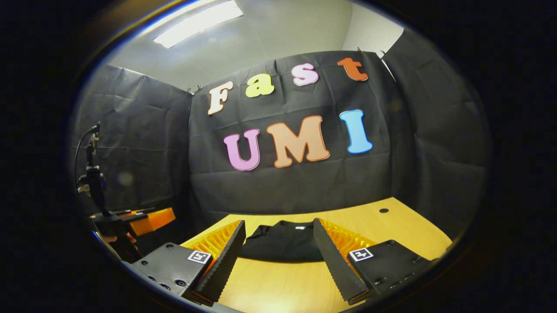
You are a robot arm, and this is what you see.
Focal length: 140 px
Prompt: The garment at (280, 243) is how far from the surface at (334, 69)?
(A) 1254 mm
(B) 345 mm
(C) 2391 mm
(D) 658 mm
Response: (A)

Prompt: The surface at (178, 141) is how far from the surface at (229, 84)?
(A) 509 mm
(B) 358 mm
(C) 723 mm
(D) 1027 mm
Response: (C)

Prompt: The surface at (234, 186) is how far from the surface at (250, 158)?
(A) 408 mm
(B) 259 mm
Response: (B)

